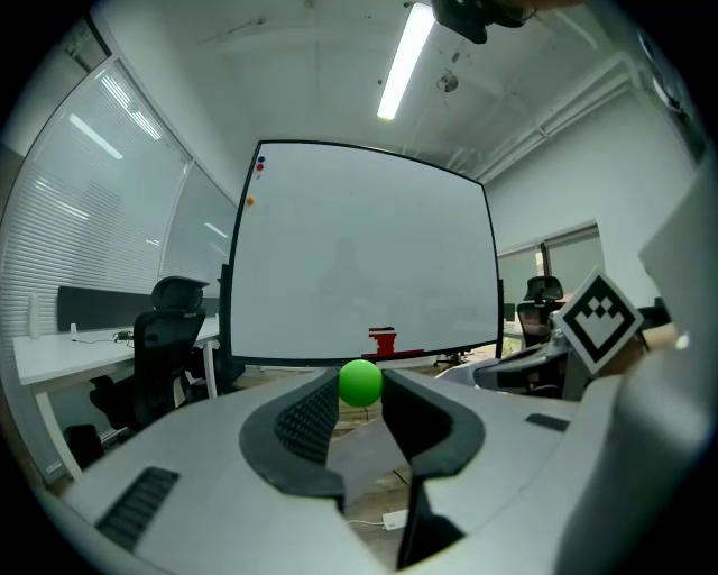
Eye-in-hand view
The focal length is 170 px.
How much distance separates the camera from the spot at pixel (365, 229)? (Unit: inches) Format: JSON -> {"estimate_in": 23.9}
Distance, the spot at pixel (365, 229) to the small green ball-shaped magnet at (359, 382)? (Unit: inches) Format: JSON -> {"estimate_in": 22.6}
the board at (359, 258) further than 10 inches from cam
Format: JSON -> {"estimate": true}
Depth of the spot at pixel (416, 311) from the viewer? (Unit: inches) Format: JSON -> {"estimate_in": 24.5}
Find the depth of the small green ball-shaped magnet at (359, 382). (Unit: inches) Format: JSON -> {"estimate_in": 4.1}
